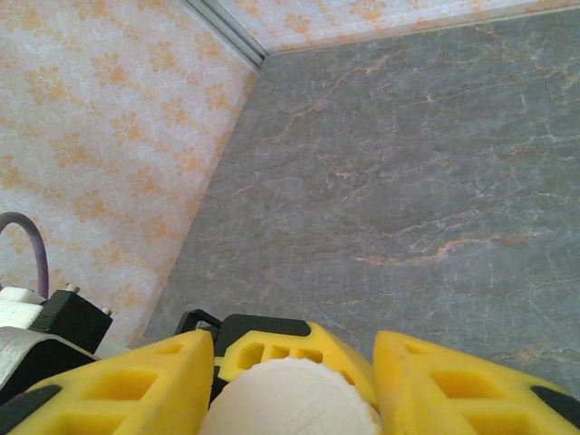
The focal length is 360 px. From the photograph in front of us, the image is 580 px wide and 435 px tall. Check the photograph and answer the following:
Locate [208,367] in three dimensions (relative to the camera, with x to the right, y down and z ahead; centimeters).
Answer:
(-2.1, 3.9, 8.9)

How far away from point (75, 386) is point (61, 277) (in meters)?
0.62

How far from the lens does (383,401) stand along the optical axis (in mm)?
88

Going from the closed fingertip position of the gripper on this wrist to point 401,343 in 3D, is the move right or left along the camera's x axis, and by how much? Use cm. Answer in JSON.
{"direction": "right", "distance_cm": 2.5}

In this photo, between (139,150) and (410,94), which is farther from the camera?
(139,150)

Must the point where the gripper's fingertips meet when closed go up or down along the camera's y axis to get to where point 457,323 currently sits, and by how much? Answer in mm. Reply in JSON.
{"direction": "down", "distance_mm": 66}

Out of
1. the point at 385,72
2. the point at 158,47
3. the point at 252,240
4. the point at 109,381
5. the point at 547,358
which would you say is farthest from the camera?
the point at 158,47

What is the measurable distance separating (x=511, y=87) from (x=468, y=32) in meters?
0.11

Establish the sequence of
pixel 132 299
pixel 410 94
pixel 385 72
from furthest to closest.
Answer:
1. pixel 132 299
2. pixel 385 72
3. pixel 410 94

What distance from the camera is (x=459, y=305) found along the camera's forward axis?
1.087ft

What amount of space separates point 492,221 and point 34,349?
1.175ft

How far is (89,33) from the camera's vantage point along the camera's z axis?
1.756ft

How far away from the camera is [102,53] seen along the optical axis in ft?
1.81

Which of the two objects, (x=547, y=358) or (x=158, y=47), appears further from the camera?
(x=158, y=47)

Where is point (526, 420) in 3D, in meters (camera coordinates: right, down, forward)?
(0.038, 0.034, 0.057)

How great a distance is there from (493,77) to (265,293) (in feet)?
1.25

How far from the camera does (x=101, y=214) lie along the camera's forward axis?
23.71 inches

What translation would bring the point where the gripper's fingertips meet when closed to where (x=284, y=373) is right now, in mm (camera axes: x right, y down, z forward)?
(-3, 1, -13)

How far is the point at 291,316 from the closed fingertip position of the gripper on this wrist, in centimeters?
36.7

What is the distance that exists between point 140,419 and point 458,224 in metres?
0.36

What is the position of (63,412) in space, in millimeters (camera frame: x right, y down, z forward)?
(-37, 32, 57)

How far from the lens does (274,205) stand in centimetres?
53.7

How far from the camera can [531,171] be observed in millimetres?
332

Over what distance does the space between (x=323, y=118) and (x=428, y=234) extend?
0.827ft

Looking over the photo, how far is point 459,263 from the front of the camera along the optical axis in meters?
0.34

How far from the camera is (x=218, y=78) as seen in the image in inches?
27.57

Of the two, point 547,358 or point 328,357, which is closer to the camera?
point 328,357
